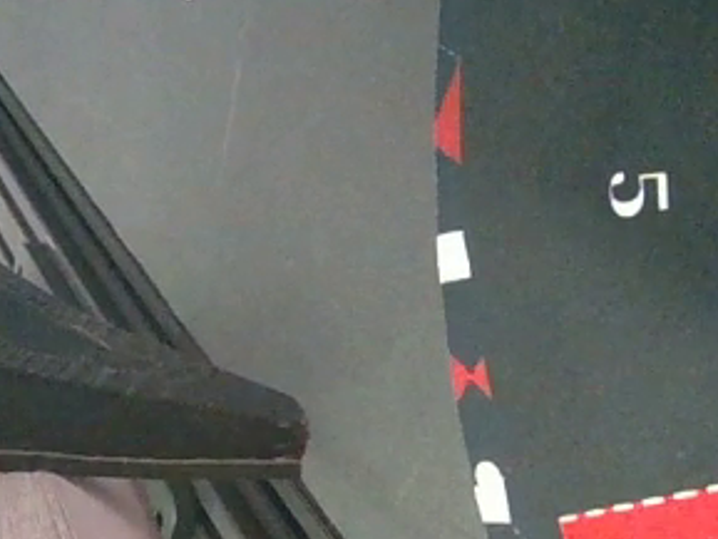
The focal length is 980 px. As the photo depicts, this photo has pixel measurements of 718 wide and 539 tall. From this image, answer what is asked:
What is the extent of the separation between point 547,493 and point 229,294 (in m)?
0.149

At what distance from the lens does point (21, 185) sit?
1.651 feet

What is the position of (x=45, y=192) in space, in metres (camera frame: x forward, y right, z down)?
(0.494, -0.163, -0.041)

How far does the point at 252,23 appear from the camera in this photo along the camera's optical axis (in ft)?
1.044

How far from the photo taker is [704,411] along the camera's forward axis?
0.637ft

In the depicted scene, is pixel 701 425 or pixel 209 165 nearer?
pixel 701 425

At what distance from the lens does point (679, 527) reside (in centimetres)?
19.9

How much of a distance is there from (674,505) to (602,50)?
0.093 metres

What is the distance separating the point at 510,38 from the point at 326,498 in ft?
0.479

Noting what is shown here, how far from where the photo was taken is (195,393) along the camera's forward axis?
0.098 meters

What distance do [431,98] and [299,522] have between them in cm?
14.3

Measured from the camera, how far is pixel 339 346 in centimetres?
28.8

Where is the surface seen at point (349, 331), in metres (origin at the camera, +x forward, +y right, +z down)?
(0.284, -0.003, 0.018)

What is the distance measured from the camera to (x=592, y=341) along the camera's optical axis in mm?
214

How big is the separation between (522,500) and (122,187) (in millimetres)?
238

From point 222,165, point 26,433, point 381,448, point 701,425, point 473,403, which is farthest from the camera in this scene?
point 222,165

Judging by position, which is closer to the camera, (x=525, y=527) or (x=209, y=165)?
(x=525, y=527)

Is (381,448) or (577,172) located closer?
(577,172)

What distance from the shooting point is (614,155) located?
0.684 ft

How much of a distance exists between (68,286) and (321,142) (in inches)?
8.09

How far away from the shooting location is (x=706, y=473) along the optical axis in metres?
0.194

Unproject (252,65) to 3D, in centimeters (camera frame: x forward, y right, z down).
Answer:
(31.9, -3.5, -6.6)

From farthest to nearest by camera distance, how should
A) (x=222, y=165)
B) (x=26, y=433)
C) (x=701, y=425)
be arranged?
1. (x=222, y=165)
2. (x=701, y=425)
3. (x=26, y=433)
